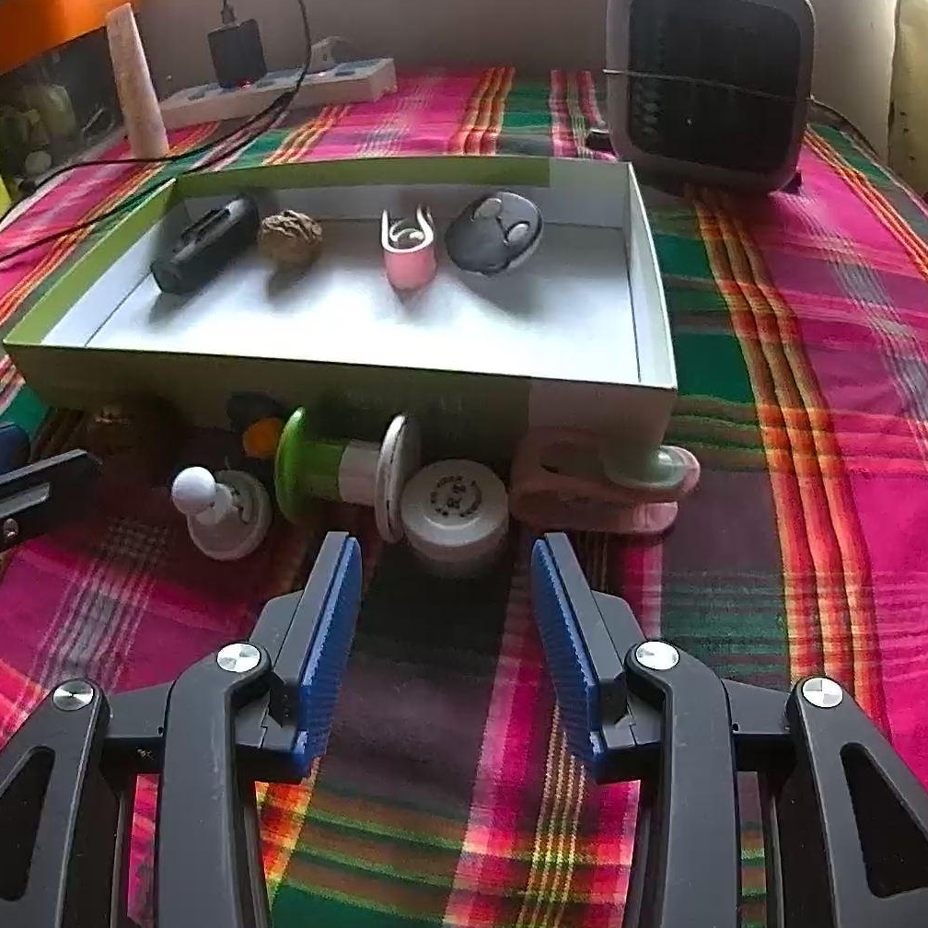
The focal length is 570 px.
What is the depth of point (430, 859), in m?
0.093
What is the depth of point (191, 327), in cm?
22.7
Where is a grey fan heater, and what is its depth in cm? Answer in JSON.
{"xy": [711, 84], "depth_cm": 23.7}
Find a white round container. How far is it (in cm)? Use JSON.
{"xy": [454, 513], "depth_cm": 13.5}
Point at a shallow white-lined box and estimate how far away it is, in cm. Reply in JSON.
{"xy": [280, 378], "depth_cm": 15.7}
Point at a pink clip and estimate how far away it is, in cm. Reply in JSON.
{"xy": [591, 493], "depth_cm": 13.6}
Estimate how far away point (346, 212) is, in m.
0.273
